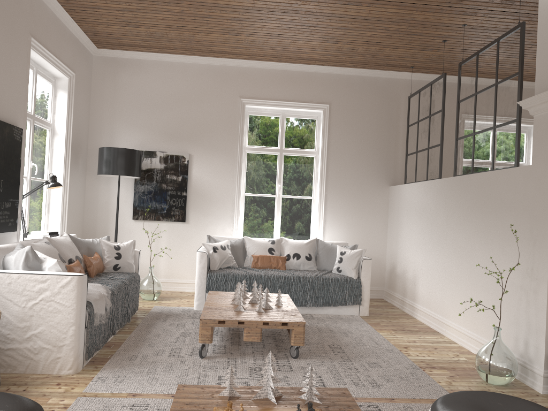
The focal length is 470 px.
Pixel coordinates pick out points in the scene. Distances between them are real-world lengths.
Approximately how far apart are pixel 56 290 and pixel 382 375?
2253mm

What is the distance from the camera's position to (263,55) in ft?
19.9

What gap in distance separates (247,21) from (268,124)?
1785 millimetres

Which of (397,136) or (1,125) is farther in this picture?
(397,136)

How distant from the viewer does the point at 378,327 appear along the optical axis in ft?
15.6

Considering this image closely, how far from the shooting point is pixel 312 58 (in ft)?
20.0

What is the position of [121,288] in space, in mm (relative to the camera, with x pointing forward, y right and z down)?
(4064, -1308, 708)

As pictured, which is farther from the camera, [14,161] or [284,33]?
[284,33]

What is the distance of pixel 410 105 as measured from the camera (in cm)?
621

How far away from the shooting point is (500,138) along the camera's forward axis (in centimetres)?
402

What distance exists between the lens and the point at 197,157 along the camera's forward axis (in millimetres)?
6283

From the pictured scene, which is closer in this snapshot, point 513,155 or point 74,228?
point 513,155

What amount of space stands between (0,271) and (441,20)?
4.43 m

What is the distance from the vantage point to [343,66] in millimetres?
6321

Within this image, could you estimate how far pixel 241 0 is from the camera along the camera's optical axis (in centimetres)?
451

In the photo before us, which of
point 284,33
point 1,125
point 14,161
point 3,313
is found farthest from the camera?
point 284,33

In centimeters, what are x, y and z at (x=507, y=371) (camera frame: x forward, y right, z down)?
(316, 156, 111)

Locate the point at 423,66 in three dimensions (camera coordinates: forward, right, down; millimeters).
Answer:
(6150, 1932, -1807)

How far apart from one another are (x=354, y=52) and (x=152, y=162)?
2906mm

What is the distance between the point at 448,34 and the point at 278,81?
88.1 inches

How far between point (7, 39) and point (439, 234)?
4332 millimetres

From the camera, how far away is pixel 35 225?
5156 millimetres

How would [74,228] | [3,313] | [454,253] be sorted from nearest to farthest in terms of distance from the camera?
[3,313] → [454,253] → [74,228]
